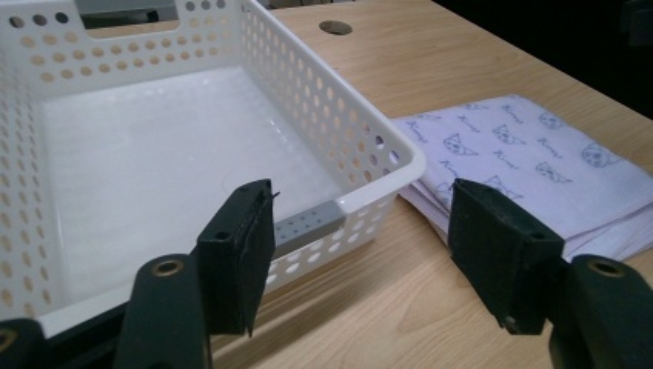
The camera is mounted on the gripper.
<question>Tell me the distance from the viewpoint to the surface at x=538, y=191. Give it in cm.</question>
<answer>About 26.3cm</answer>
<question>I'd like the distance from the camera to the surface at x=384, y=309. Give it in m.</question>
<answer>About 0.210m</answer>
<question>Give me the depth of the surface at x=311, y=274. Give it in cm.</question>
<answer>About 22.2cm</answer>
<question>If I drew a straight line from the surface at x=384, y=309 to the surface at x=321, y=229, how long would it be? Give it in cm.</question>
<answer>About 9.2cm</answer>
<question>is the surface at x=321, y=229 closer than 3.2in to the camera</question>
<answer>No</answer>
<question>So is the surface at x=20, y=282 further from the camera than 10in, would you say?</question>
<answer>No</answer>
